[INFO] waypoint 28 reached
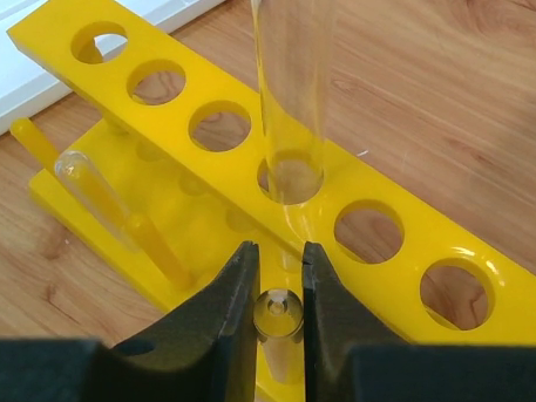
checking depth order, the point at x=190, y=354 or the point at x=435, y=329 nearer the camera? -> That's the point at x=190, y=354.
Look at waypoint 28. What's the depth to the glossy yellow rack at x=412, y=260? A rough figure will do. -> The depth is 15cm.
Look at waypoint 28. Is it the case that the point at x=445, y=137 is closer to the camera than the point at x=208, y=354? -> no
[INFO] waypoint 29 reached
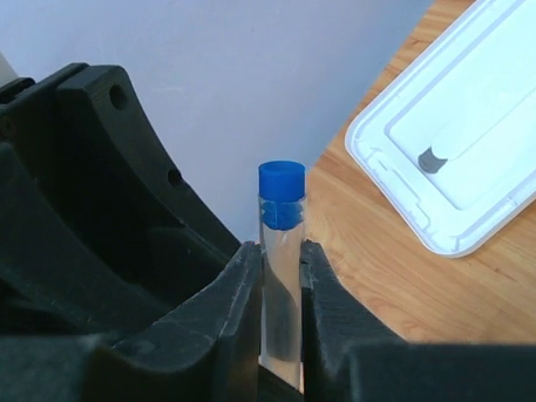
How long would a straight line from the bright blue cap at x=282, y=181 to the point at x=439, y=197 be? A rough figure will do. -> It's about 36cm.
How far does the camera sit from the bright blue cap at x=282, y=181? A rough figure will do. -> Estimated at 13cm.
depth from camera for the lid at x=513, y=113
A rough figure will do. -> 45cm, roughly.
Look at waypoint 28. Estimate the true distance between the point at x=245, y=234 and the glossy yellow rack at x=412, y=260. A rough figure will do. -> 11cm
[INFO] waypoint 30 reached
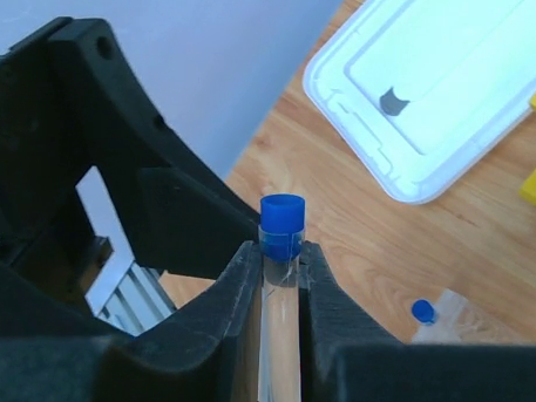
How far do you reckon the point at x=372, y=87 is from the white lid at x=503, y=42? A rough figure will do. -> Somewhere around 13cm.
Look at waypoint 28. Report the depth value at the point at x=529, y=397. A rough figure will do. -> Looks like 3cm.
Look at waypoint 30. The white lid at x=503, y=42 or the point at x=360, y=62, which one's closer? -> The white lid at x=503, y=42 is closer to the camera.
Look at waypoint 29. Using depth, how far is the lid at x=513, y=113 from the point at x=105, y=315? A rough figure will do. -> That's roughly 43cm.
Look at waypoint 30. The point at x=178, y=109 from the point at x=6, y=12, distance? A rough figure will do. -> 19cm
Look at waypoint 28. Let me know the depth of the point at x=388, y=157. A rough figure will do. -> Roughly 27cm from the viewpoint.
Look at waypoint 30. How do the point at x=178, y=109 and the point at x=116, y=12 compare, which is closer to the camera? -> I'd say the point at x=116, y=12.
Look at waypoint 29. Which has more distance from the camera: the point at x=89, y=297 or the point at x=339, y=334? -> The point at x=89, y=297 sits farther back.
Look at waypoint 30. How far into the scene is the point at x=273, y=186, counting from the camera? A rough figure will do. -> The depth is 54cm.
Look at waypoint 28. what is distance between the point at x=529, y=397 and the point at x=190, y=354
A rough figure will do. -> Looks like 5cm.
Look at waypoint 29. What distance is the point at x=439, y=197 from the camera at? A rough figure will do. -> That's 46cm.
